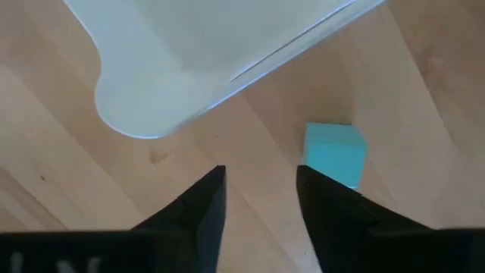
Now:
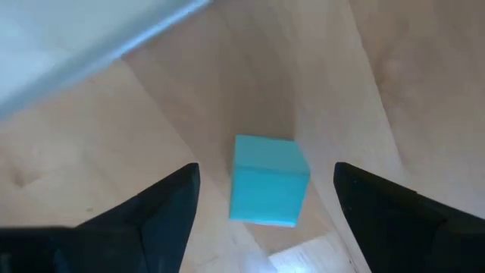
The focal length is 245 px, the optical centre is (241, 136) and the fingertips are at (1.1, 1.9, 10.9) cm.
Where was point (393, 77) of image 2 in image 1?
[437, 69]
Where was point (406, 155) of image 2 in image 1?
[452, 129]
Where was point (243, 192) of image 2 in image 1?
[315, 158]
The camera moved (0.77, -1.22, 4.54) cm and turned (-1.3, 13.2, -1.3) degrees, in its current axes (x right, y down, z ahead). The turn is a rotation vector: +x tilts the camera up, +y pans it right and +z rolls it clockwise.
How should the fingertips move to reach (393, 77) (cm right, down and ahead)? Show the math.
In image 1: (437, 69)
Lens distortion: small
Corrected for the turn = (437, 69) rotated by (1.3, -13.2, 1.3) degrees = (360, 76)
Shift in x = 360 - 393 = -33 px
Pixels from centre = 360 - 241 = 119 px
Depth = (focal length × move right - pixels from centre × move ahead) / shift = (245 × 0.77 - 119 × 4.54) / (-33) = (188.65 - 540.26) / (-33) = -351.61 / (-33) = 10.7 cm
Right of the camera = (x - centre x) × depth / focal length = (393 - 241) × 10.7 / 245 = 6.6 cm
Down from the camera = (y - centre y) × depth / focal length = (77 - 136) × 10.7 / 245 = -2.6 cm
Offset = (right, down, depth) - fingertips = (6.6, -2.6, 10.7) - (1.1, 1.9, 10.9) = (5.5, -4.5, -0.2) cm
Is that point where the fingertips would close? no
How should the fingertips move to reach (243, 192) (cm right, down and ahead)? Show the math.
In image 1: (315, 158)
Lens distortion: small
Corrected for the turn = (315, 158) rotated by (1.3, -13.2, 1.3) degrees = (256, 153)
Shift in y = 153 - 192 = -39 px
Pixels from centre = 153 - 136 = 17 px
Depth = (focal length × move down - pixels from centre × move ahead) / shift = (245 × (-1.22) - 17 × 4.54) / (-39) = (-298.9 - 77.18) / (-39) = -376.08 / (-39) = 9.6 cm
Right of the camera = (x - centre x) × depth / focal length = (243 - 241) × 9.6 / 245 = 0.1 cm
Down from the camera = (y - centre y) × depth / focal length = (192 - 136) × 9.6 / 245 = 2.2 cm
Offset = (right, down, depth) - fingertips = (0.1, 2.2, 9.6) - (1.1, 1.9, 10.9) = (-1.0, 0.3, -1.3) cm
Is that point where the fingertips would close? yes
